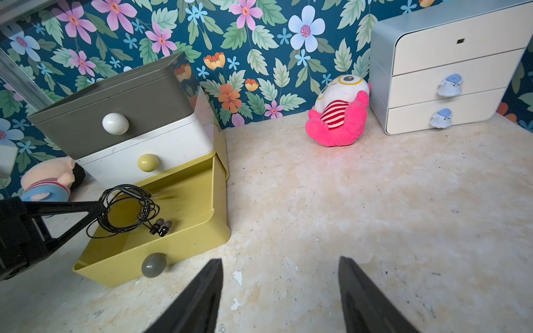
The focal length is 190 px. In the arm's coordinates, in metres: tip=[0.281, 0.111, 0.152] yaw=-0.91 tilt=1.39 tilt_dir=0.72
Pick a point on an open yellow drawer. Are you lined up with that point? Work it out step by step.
Open yellow drawer: pixel (199, 239)
Going straight down, the gripper lands: below the picture
Error right in the picture ≈ -0.147 m
Error up in the picture ≈ 0.104 m
Picture right, in the arm's axes = (cos(yaw), sin(yaw)) = (cos(-0.91), sin(-0.91)) = (0.614, -0.790)
Picture up, in the arm's axes = (-sin(yaw), cos(yaw)) = (0.790, 0.614)
Move = error right × picture right + error up × picture up = -0.147 × (0.614, -0.790) + 0.104 × (0.790, 0.614) = (-0.008, 0.180) m
New position = tip + move = (0.281, 0.111) + (-0.008, 0.180) = (0.273, 0.291) m
Distance to move = √((-0.008)² + 0.180²) = 0.180 m
Lined up (within 0.02 m)? 0.180 ≥ 0.02, so no
